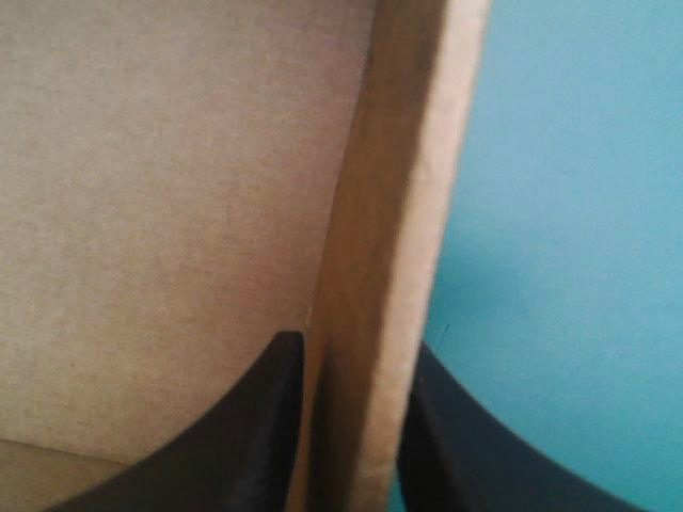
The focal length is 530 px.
**what's the real distance the surface at column 340, row 52 to the surface at column 437, row 403**
4 inches

**what's the real distance the surface at column 515, row 355 to the surface at column 317, row 24**
5 inches

**what's the real distance the surface at column 476, row 287 to the surface at column 514, row 456**
4 inches

**What distance separates the surface at column 275, row 488 from the camera?**
3 inches

**For the surface at column 437, row 403 and the surface at column 317, row 24, which is farther from the camera?**
the surface at column 317, row 24

**Does the gap between the lens and the surface at column 476, row 287 exceed 11 inches?**
nope

**Depth reading at the surface at column 515, row 355?**
7 inches

**What distance is the surface at column 340, row 52 from the camera at?**
6 inches

